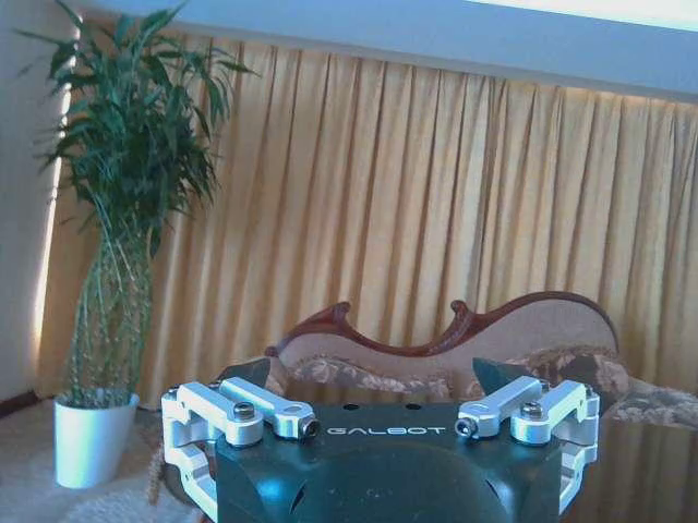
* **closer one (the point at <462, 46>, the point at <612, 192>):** point at <462, 46>
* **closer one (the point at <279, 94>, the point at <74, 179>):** point at <74, 179>
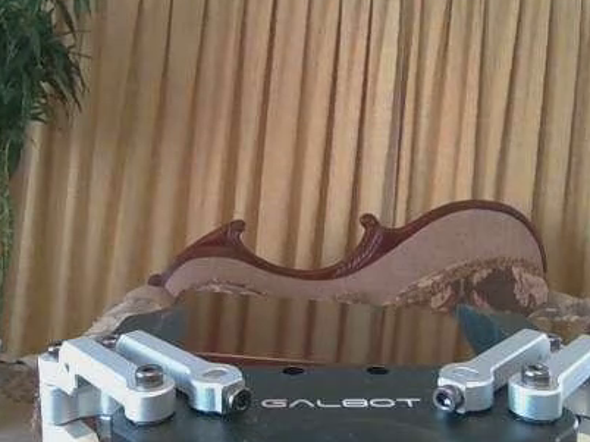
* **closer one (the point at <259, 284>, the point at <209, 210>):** point at <259, 284>
